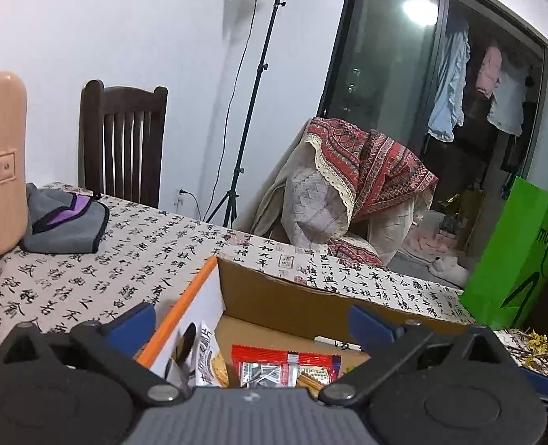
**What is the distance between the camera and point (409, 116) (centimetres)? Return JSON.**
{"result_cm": 175.1}

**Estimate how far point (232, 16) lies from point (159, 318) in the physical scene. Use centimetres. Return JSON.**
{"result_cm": 165.7}

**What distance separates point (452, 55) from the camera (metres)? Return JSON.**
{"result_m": 1.937}

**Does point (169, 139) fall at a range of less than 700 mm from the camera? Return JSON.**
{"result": false}

